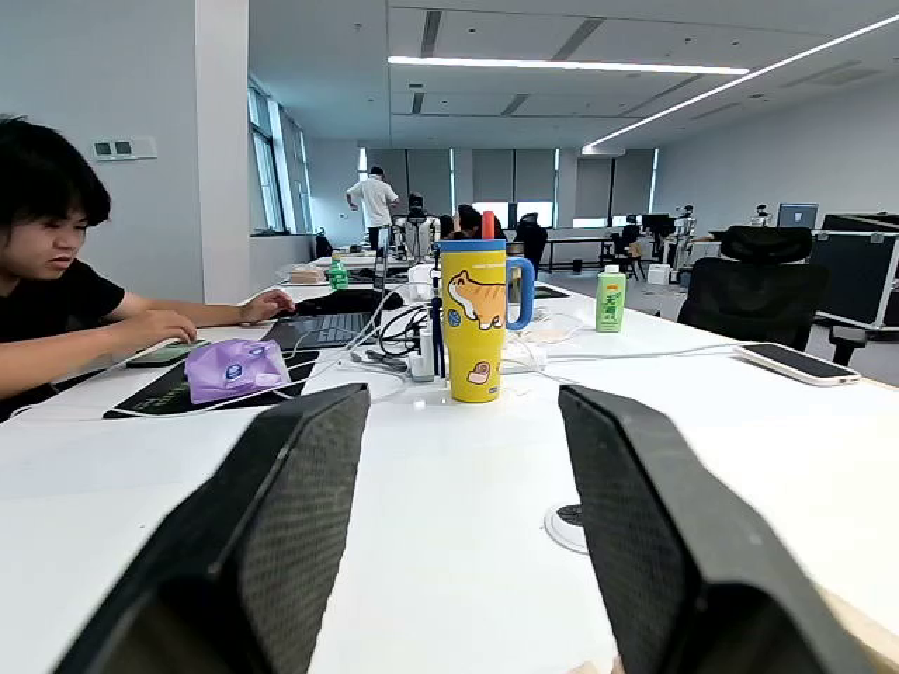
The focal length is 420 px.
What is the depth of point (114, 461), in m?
0.437
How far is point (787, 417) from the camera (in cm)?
49.3
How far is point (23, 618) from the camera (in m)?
0.247
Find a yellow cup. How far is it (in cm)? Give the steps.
Position in the image: (475, 267)
Edge pixels: (486, 240), (491, 398)
Size in pixels = √((491 - 486)² + (398 - 240)²) = 158 px
Real size ≈ 20.3 cm
Depth = focal length · real size / size in pixels = 420 · 20.3 / 158 = 54.0 cm
